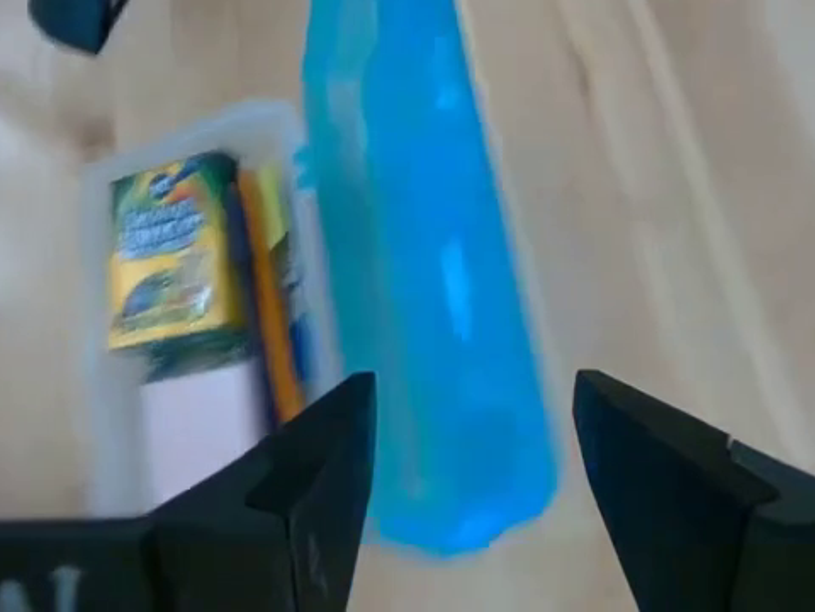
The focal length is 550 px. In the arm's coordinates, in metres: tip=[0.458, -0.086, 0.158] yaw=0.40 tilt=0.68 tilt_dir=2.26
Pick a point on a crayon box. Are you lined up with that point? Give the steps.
Crayon box: at (165, 247)
Going straight down, the gripper lands at: (528, 436)
Gap right in the image ≈ -0.179 m
Gap up in the image ≈ 0.096 m
Image right, in the arm's axes = (cos(yaw), sin(yaw)) = (cos(0.40), sin(0.40)) = (0.921, 0.389)
Image up, in the arm's axes = (-sin(yaw), cos(yaw)) = (-0.389, 0.921)
Move = gap right × image right + gap up × image up = -0.179 × (0.921, 0.389) + 0.096 × (-0.389, 0.921) = (-0.202, 0.019) m
New position = tip + move = (0.458, -0.086) + (-0.202, 0.019) = (0.256, -0.067) m
Length of the move = √((-0.202)² + 0.019²) = 0.203 m
Lined up (within 0.02 m)? 0.203 ≥ 0.02, so no
